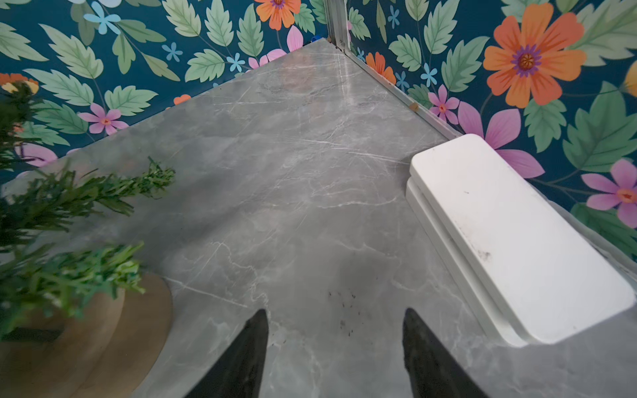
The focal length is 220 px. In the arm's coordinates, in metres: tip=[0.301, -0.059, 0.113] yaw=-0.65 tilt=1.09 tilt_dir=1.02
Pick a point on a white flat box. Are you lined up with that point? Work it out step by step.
White flat box: at (510, 241)
Going straight down, the gripper lands at: (355, 341)
Offset right in the picture ≈ 0.113 m
Offset up in the picture ≈ 0.050 m
Picture right, in the arm's axes = (cos(yaw), sin(yaw)) = (cos(-0.65), sin(-0.65)) = (0.796, -0.605)
Picture up, in the arm's axes = (-sin(yaw), cos(yaw)) = (0.605, 0.796)
Move = offset right × picture right + offset up × picture up = 0.113 × (0.796, -0.605) + 0.050 × (0.605, 0.796) = (0.120, -0.029) m
Goal = tip + move = (0.301, -0.059) + (0.120, -0.029) = (0.421, -0.088) m
Length of the move = √(0.120² + (-0.029)²) = 0.123 m
Lined up (within 0.02 m)? 0.123 ≥ 0.02, so no
